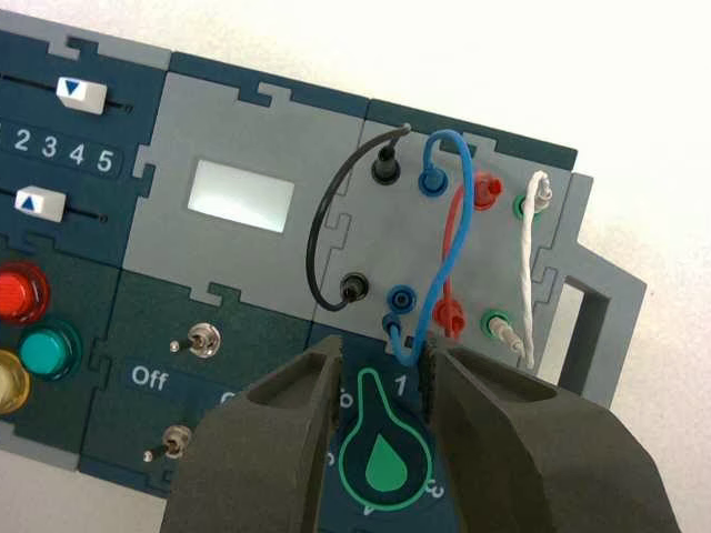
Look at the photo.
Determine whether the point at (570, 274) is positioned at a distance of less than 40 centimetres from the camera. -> Yes.
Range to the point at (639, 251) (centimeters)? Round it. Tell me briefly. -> Roughly 30 centimetres from the viewpoint.
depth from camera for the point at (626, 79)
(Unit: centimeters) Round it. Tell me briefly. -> 29 centimetres.
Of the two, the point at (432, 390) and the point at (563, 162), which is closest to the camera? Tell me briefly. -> The closer one is the point at (432, 390).
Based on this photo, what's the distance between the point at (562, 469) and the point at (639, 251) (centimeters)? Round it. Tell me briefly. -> The distance is about 28 centimetres.
